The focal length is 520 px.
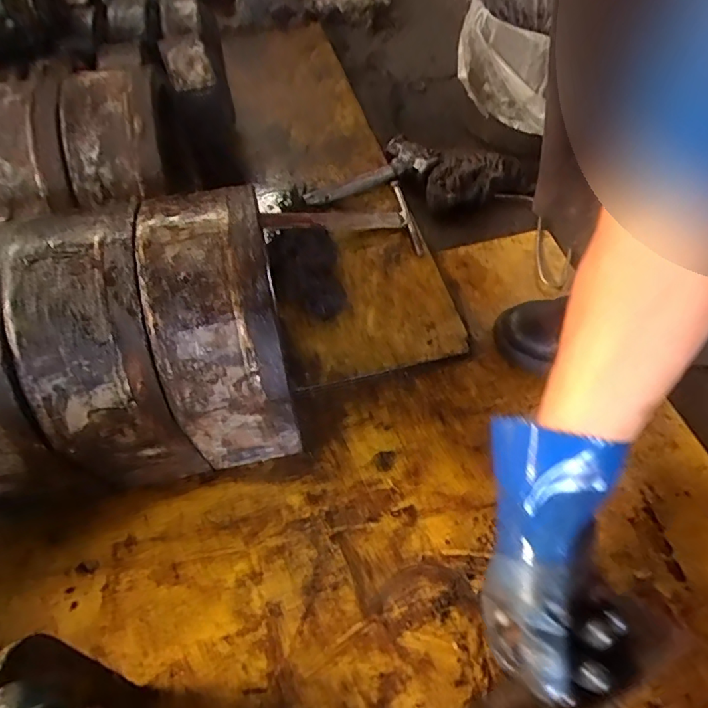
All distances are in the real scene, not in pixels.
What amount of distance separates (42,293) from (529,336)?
0.477 metres

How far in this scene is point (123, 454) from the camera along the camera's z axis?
1.443ft

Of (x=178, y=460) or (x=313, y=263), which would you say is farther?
(x=313, y=263)

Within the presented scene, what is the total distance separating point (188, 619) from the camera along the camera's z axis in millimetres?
455

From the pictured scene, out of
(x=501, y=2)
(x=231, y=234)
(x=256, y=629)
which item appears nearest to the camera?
(x=231, y=234)

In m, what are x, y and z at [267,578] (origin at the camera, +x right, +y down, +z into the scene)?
(-0.080, 0.207, 0.476)

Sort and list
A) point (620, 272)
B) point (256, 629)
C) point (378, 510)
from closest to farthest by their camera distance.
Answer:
point (620, 272) → point (256, 629) → point (378, 510)

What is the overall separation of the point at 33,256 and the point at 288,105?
0.761 metres

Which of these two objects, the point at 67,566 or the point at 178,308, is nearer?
the point at 178,308

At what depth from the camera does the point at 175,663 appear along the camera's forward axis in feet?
1.426

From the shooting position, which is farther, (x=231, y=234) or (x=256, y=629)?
(x=256, y=629)

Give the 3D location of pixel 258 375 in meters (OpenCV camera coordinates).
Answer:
(-0.074, 0.017, 0.399)

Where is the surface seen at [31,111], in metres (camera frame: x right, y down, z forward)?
(-0.313, -0.236, 0.503)

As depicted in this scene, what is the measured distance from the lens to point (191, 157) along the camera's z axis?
76.1cm

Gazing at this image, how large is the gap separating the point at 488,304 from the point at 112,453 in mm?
472

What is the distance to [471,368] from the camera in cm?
60.9

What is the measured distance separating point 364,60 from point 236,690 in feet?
3.700

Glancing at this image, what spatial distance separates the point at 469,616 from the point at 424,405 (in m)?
0.218

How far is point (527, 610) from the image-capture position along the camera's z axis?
1.226 feet

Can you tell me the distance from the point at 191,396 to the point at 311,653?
24.3cm

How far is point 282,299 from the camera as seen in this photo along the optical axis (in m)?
0.638

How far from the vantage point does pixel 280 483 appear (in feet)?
1.738

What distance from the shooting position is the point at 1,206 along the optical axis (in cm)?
49.6
